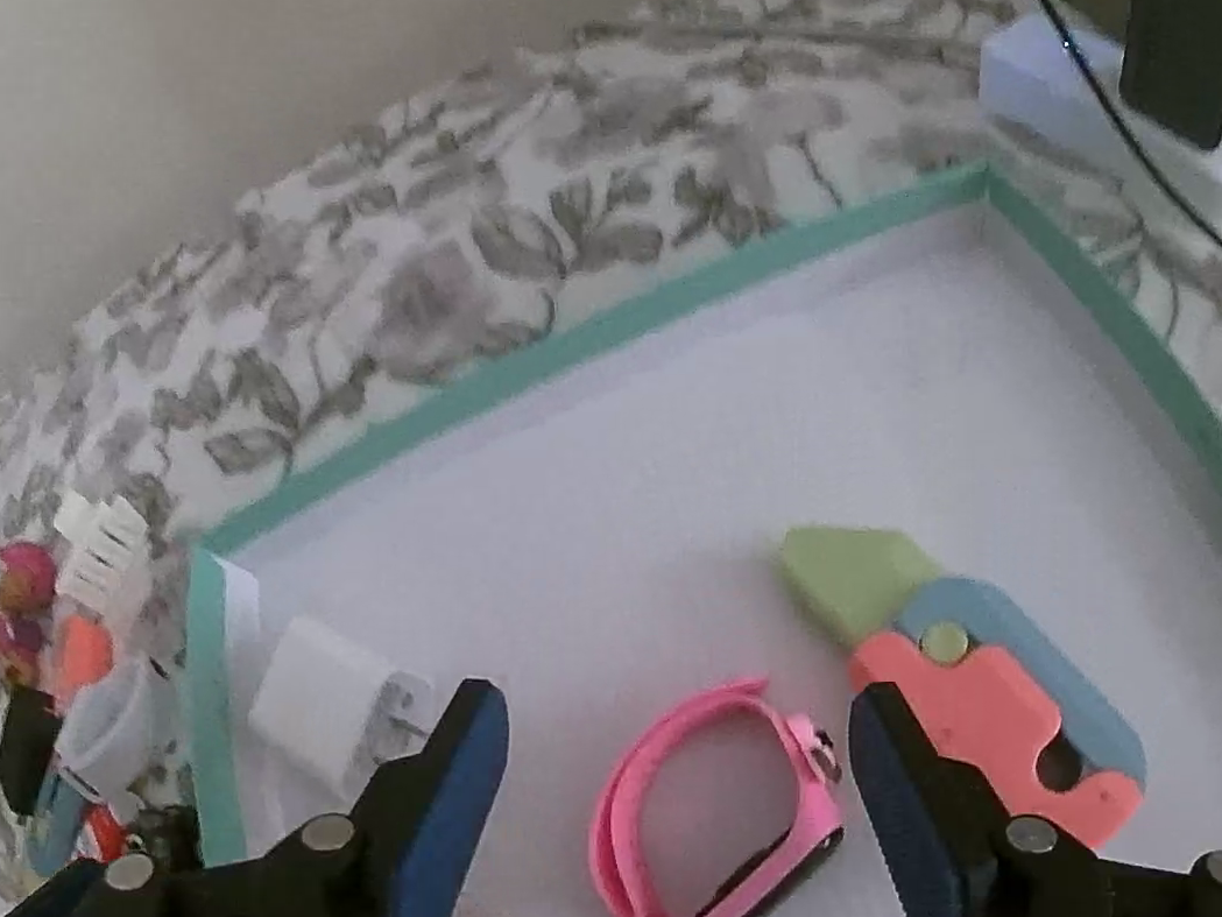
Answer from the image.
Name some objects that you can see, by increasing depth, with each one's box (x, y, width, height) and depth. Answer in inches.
colorful plastic toy: [779, 527, 368, 321], 5.3 in
white power adapter: [247, 618, 184, 182], 6.7 in

